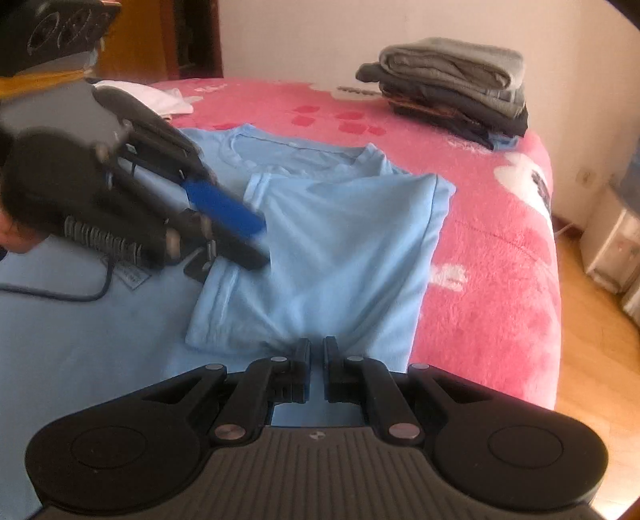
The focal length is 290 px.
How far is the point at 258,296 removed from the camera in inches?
7.12

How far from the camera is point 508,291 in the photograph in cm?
19.5

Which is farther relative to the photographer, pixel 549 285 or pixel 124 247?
pixel 549 285

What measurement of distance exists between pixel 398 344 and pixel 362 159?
235 millimetres

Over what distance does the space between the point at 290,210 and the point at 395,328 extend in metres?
0.136

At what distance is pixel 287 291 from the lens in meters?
0.184

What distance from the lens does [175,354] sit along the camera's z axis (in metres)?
0.159

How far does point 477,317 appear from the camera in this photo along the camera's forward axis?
0.587ft

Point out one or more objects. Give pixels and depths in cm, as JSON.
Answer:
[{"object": "white garment", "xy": [160, 98], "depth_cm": 47.6}, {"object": "light blue T-shirt", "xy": [340, 240], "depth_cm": 21.6}, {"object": "pink flowered blanket", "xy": [500, 260], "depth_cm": 21.6}]

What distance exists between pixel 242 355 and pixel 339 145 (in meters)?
0.309

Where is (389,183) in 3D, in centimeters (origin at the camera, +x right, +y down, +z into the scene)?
(6.3, -8.2, 25.4)

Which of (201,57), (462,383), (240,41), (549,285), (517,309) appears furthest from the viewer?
(201,57)

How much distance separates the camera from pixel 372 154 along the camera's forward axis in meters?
0.314

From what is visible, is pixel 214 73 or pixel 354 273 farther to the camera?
pixel 214 73

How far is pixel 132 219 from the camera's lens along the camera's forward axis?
0.350 ft

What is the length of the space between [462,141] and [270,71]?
1599 millimetres

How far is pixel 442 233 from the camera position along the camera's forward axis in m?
0.236

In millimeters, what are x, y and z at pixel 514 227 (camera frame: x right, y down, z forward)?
(193, -46, 247)
